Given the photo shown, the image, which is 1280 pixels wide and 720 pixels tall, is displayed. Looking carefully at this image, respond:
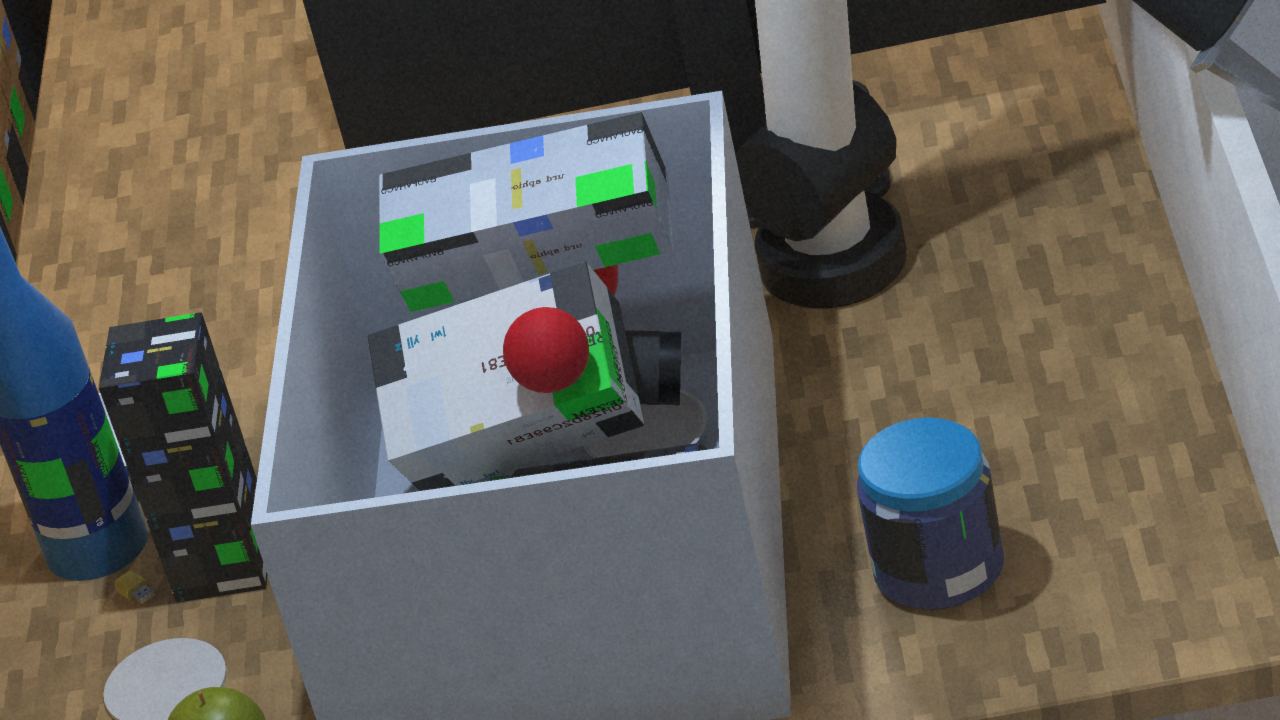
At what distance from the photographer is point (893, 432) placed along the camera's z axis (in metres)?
2.237

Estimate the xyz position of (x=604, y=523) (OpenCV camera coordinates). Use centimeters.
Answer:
(-2.2, 10.0, 209.3)

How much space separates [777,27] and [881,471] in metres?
0.361

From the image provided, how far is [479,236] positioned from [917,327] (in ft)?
1.186

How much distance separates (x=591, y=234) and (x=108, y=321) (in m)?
0.536

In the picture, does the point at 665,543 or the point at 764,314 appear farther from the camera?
the point at 764,314

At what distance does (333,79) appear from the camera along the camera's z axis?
2605mm

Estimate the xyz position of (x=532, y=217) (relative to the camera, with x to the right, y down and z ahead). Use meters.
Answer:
(-0.072, -0.096, 2.299)

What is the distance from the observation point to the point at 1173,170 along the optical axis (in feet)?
7.975

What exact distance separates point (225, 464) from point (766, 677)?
16.31 inches

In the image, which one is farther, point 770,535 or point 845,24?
point 845,24

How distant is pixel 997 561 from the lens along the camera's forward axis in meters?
2.245

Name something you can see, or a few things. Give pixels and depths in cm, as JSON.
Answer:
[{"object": "box", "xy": [524, 211], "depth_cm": 230.5}]

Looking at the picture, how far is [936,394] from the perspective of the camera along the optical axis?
7.945ft

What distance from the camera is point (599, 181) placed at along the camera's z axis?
90.63 inches

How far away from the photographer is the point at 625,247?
232.7 centimetres

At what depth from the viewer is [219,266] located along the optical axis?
2716mm

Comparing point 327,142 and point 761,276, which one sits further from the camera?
point 327,142
